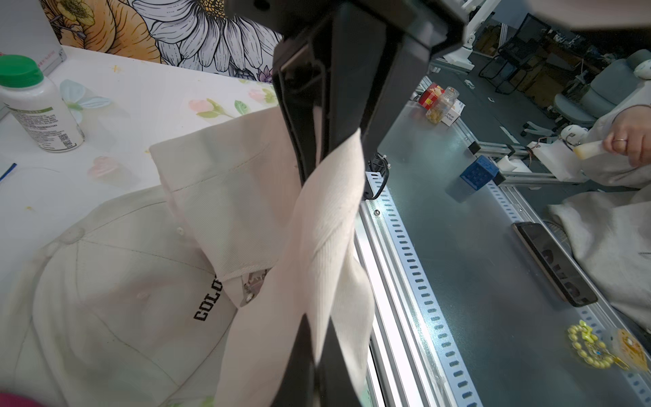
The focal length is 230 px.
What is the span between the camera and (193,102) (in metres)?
0.459

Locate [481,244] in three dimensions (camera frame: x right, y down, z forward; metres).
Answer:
(0.340, 0.092, 0.474)

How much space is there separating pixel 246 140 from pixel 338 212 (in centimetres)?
11.6

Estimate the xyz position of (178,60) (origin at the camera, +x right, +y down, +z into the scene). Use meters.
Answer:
(-0.345, -0.316, 0.564)

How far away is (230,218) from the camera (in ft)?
0.582

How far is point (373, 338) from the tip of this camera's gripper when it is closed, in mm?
262

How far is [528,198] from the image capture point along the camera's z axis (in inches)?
25.21

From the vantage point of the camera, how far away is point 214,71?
599 millimetres

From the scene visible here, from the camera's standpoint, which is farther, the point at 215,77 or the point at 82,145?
the point at 215,77

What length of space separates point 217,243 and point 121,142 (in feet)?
1.044

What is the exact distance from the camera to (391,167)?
52.8 centimetres

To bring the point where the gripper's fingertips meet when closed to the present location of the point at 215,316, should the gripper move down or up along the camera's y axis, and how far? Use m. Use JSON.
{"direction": "down", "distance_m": 0.062}

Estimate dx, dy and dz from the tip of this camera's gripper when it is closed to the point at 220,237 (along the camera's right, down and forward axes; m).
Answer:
(-0.076, -0.021, 0.083)

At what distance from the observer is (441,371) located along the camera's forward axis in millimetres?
308

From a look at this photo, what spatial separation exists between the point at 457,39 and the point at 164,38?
650 mm

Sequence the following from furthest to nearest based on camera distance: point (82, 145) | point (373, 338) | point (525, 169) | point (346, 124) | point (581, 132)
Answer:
point (581, 132)
point (525, 169)
point (82, 145)
point (373, 338)
point (346, 124)

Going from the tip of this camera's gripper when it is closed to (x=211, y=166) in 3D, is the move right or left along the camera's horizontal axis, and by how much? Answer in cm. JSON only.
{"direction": "left", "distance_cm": 8.1}

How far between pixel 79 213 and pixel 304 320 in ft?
1.206

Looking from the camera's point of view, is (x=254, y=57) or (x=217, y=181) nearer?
(x=217, y=181)

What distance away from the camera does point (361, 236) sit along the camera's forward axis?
39.7cm

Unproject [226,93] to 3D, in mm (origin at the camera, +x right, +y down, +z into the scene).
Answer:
(-204, -214, 505)

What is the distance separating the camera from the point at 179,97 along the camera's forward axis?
0.454m

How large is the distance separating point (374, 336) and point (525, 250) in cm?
43.2

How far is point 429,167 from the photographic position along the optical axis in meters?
0.576

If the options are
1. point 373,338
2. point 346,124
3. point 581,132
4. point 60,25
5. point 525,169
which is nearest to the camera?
point 346,124

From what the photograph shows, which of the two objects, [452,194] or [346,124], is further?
[452,194]
